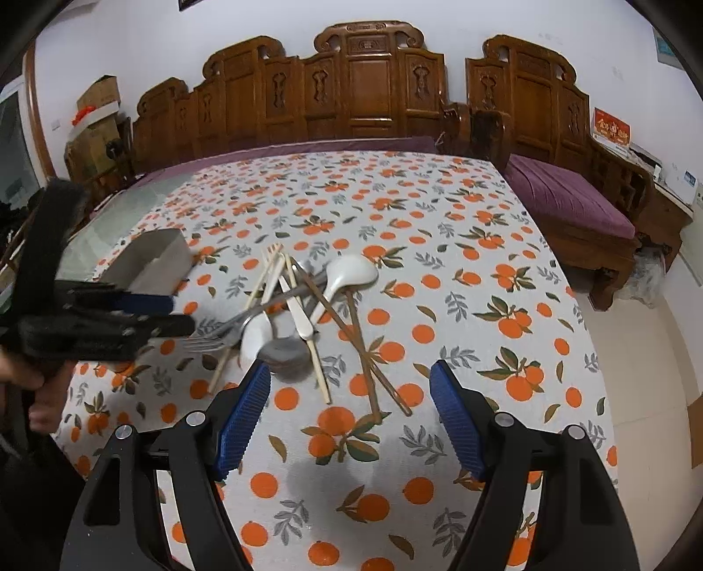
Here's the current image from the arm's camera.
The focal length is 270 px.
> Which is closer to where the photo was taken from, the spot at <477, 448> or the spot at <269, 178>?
Pretty sure it's the spot at <477, 448>.
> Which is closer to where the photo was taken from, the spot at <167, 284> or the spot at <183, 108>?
Pretty sure it's the spot at <167, 284>.
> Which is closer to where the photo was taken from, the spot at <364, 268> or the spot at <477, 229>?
Pretty sure it's the spot at <364, 268>.
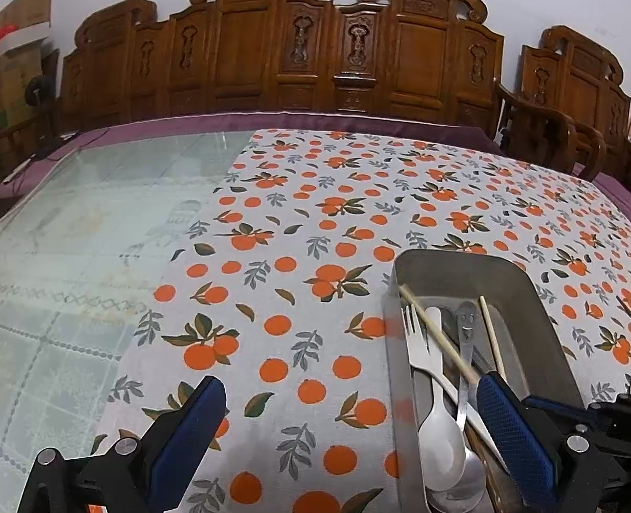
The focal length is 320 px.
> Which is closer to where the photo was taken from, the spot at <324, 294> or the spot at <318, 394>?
Pretty sure it's the spot at <318, 394>.
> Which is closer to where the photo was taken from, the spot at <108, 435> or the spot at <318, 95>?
Pretty sure it's the spot at <108, 435>.
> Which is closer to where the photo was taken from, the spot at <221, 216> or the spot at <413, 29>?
Pretty sure it's the spot at <221, 216>.
